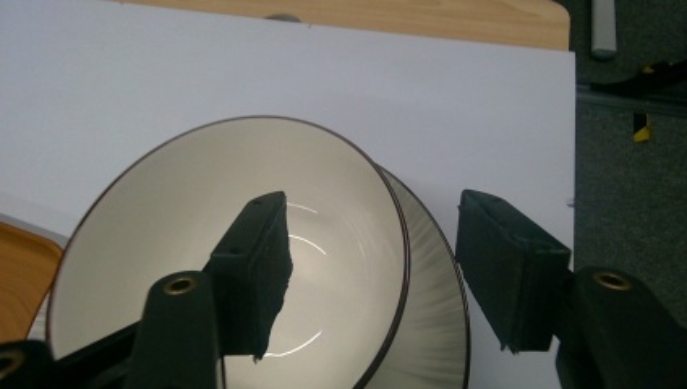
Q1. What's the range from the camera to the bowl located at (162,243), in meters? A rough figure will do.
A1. Looks like 0.14m.

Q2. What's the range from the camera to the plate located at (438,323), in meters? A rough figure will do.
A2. Looks like 0.14m.

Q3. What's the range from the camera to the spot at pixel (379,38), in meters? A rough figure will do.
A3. Looks like 0.27m.

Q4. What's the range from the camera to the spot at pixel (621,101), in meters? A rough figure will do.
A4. Looks like 1.07m.

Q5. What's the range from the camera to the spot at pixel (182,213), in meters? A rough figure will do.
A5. Looks like 0.15m.

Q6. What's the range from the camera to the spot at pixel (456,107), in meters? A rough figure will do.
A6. Looks like 0.23m.

